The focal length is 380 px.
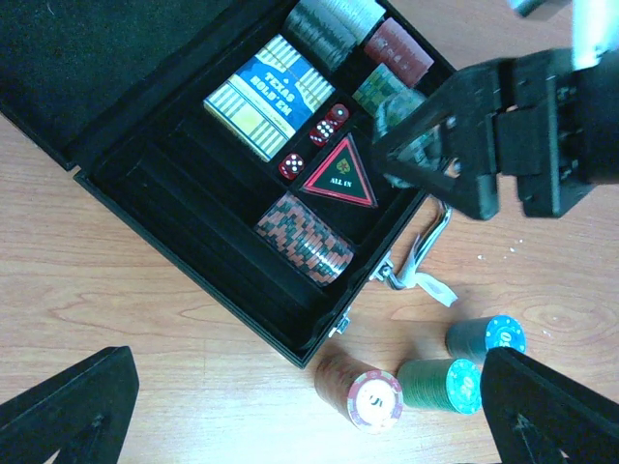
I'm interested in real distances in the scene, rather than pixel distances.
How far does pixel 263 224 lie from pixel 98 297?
130 mm

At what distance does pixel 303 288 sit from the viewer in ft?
0.983

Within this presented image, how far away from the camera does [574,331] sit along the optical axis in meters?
0.387

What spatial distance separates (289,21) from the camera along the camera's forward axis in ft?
1.019

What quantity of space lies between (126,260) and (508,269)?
1.144ft

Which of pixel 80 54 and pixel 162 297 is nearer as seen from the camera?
pixel 80 54

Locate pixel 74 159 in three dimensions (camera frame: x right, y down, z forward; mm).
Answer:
(-147, -48, 239)

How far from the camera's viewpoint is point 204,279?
259 mm

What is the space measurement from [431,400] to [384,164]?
0.609 ft

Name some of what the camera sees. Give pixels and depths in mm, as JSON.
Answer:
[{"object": "black triangle", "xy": [338, 174], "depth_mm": 325}, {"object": "open case", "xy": [218, 255], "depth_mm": 289}, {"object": "card deck", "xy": [272, 96], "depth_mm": 297}]

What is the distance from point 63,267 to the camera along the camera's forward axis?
0.266 metres

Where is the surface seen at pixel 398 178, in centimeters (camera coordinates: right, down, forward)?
(5.1, -3.1, 21.0)

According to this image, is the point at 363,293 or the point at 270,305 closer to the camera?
the point at 270,305

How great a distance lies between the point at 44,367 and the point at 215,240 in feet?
0.468

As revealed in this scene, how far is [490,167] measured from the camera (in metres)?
0.157

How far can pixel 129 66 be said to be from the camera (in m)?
0.243

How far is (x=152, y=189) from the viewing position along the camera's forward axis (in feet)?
0.929

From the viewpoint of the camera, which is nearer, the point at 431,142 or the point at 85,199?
the point at 431,142
